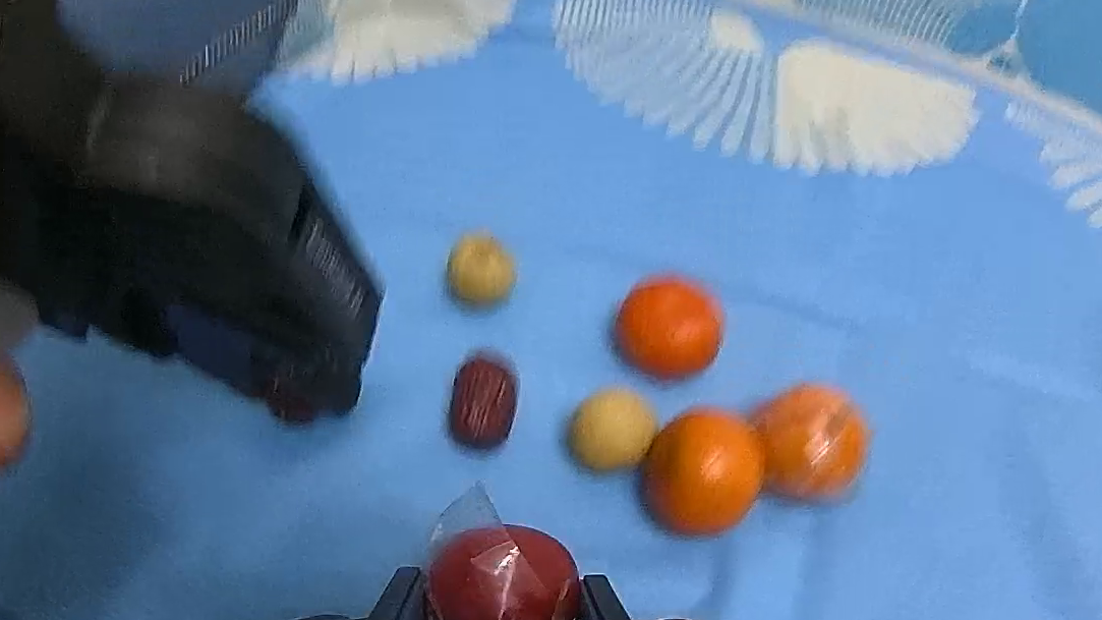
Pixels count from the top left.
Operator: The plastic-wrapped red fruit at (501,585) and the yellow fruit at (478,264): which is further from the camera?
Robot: The yellow fruit.
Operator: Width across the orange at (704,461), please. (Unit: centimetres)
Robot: Roughly 3.6 centimeters.
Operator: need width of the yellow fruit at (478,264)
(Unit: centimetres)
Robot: Roughly 2.7 centimeters.
